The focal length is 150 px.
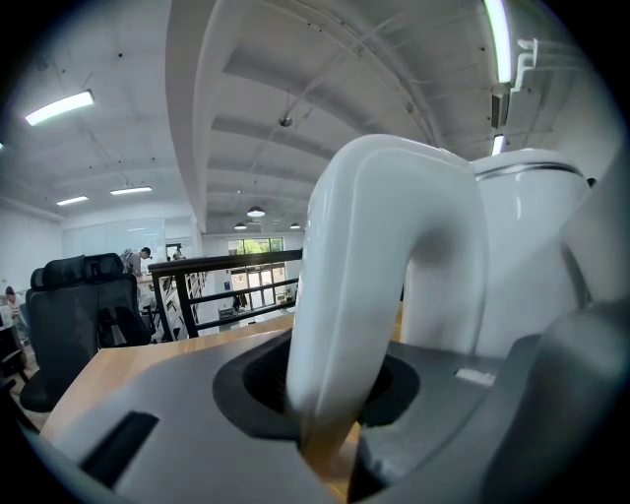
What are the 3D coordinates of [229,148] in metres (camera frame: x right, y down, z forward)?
(-2.103, -2.630, 2.963)

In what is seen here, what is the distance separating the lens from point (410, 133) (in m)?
2.61

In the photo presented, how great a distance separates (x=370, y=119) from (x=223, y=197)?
5503 mm

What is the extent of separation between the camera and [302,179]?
16.618 feet

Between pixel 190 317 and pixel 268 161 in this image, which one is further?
pixel 268 161

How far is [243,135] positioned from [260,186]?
259.5 centimetres

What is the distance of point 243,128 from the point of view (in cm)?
244.1

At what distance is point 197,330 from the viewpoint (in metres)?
0.72

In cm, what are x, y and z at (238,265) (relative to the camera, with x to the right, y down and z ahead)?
(-48.1, 7.5, 88.7)

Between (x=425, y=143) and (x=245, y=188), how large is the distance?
591.4 centimetres

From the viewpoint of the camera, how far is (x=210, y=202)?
5.20 metres

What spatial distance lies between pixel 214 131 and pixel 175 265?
3299 mm

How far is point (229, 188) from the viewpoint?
184.04 inches

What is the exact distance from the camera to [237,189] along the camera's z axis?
4818 millimetres

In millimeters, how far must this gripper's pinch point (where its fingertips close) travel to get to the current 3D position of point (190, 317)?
1017

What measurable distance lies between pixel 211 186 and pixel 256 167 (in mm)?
1870

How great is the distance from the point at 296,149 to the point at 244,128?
1.35 m

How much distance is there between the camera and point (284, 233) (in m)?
6.55

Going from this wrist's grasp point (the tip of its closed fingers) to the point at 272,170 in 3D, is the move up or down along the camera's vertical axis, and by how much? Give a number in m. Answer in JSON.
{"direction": "up", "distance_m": 2.729}

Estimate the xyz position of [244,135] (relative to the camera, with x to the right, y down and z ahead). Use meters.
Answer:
(-1.499, -2.547, 2.536)

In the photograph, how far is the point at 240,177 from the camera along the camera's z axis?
426.2 centimetres

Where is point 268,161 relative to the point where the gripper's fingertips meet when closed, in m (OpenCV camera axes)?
(-1.371, -2.765, 3.788)
